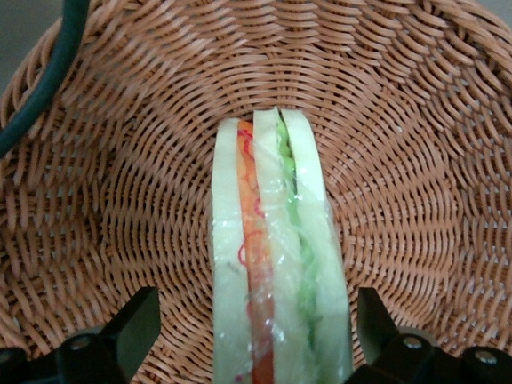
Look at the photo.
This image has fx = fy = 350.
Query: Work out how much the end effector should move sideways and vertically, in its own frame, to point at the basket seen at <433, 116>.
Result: It's 9.6 cm to the right and 8.4 cm up.
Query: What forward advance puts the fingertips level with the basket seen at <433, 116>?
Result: Roughly 4.8 cm ahead of the tips.
